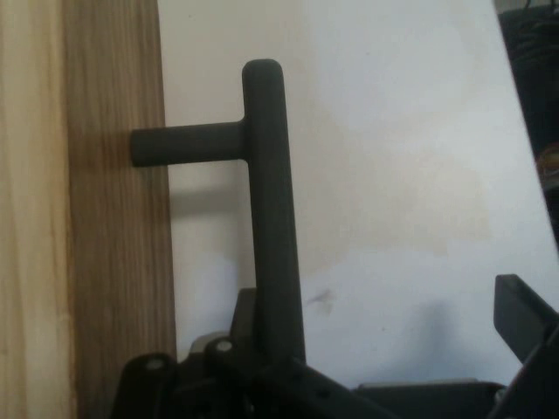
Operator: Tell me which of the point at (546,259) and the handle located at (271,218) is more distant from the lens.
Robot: The point at (546,259).
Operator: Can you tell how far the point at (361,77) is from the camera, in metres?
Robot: 0.254 m.
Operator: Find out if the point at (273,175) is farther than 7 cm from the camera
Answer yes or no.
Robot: Yes.
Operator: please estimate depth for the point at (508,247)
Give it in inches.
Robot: 9.4 in.
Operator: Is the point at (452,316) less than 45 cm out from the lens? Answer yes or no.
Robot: Yes.
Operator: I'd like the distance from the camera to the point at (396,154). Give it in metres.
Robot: 0.247 m.
